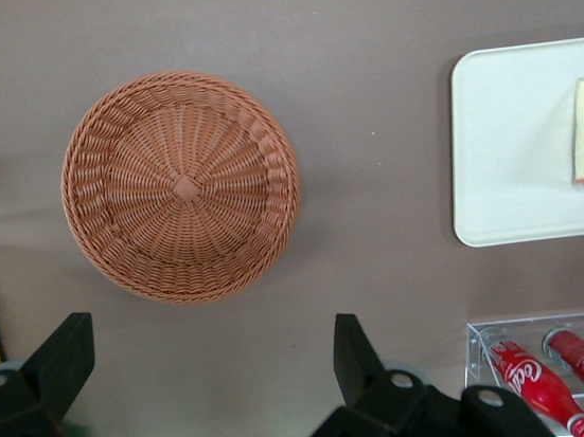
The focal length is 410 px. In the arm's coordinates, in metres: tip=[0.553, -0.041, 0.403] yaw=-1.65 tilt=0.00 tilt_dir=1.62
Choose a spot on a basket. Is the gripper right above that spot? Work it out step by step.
Basket: at (181, 186)
Going straight down, the gripper lands at: (237, 179)
Gap right in the image ≈ -0.075 m
Gap up in the image ≈ -0.009 m
Image right, in the arm's axes = (cos(yaw), sin(yaw)) = (cos(-1.65), sin(-1.65)) = (-0.079, -0.997)
Image up, in the arm's axes = (-sin(yaw), cos(yaw)) = (0.997, -0.079)
Move = gap right × image right + gap up × image up = -0.075 × (-0.079, -0.997) + (-0.009) × (0.997, -0.079) = (-0.003, 0.075) m
New position = tip + move = (0.553, -0.041) + (-0.003, 0.075) = (0.550, 0.034) m
Distance to move = √((-0.003)² + 0.075²) = 0.075 m
Lined up (within 0.02 m)? 0.075 ≥ 0.02, so no
